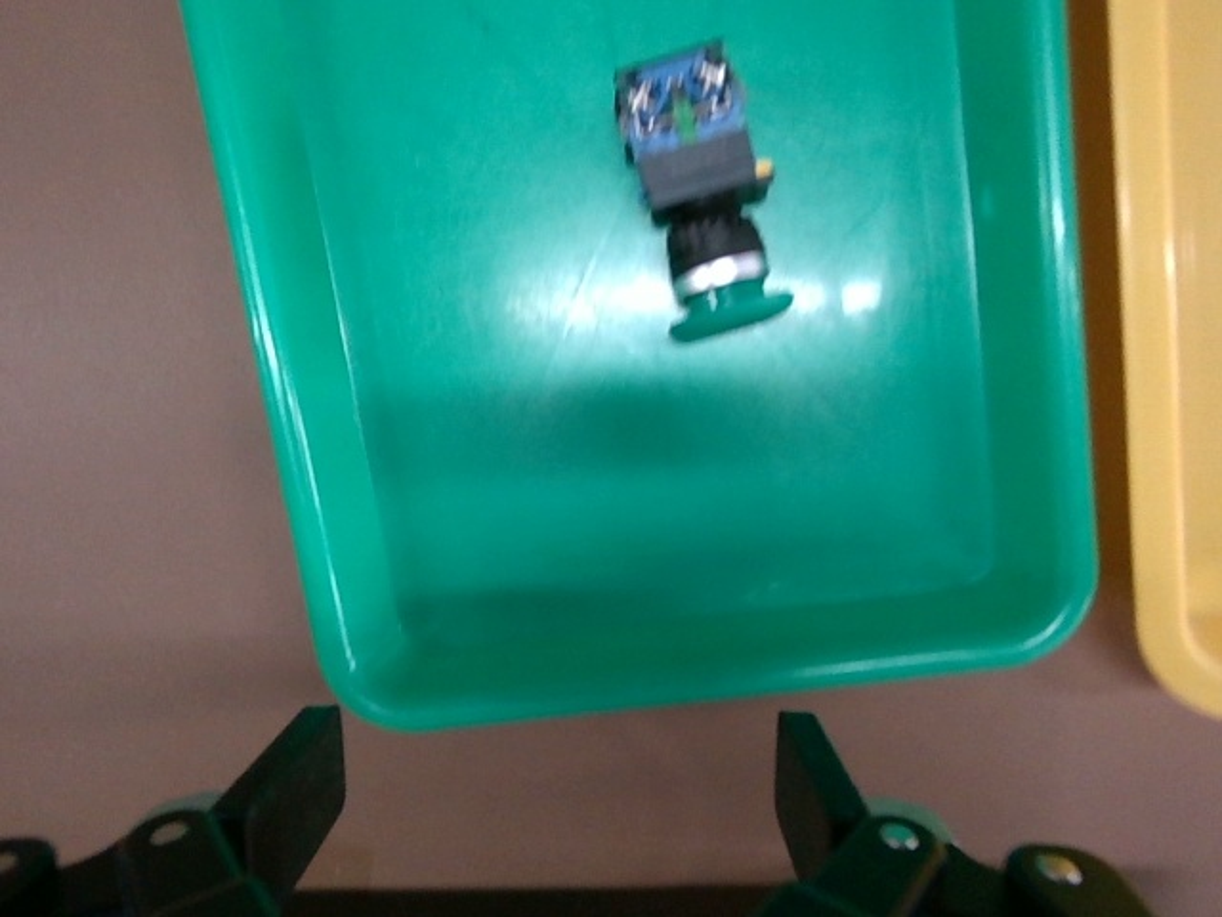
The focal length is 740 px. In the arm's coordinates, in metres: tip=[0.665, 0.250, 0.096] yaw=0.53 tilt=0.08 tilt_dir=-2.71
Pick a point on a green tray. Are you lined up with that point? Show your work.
Green tray: at (562, 511)
Going straight down, the gripper lands at: (605, 600)
Offset right in the image ≈ -0.014 m
Offset up in the image ≈ 0.033 m
Image right, in the arm's axes = (cos(yaw), sin(yaw)) = (cos(0.53), sin(0.53)) = (0.863, 0.506)
Image up, in the arm's axes = (-sin(yaw), cos(yaw)) = (-0.506, 0.863)
Move = offset right × image right + offset up × image up = -0.014 × (0.863, 0.506) + 0.033 × (-0.506, 0.863) = (-0.029, 0.021) m
Goal = tip + move = (0.665, 0.250) + (-0.029, 0.021) = (0.636, 0.271) m
Length of the move = √((-0.029)² + 0.021²) = 0.036 m
Lined up (within 0.02 m)? 0.036 ≥ 0.02, so no
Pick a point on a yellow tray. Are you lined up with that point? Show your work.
Yellow tray: at (1156, 128)
Going straight down, the gripper lands at: (605, 600)
Offset right in the image ≈ 0.157 m
Offset up in the image ≈ 0.146 m
Image right, in the arm's axes = (cos(yaw), sin(yaw)) = (cos(0.53), sin(0.53)) = (0.863, 0.506)
Image up, in the arm's axes = (-sin(yaw), cos(yaw)) = (-0.506, 0.863)
Move = offset right × image right + offset up × image up = 0.157 × (0.863, 0.506) + 0.146 × (-0.506, 0.863) = (0.062, 0.205) m
Goal = tip + move = (0.665, 0.250) + (0.062, 0.205) = (0.727, 0.455) m
Length of the move = √(0.062² + 0.205²) = 0.214 m
Lined up (within 0.02 m)? 0.214 ≥ 0.02, so no
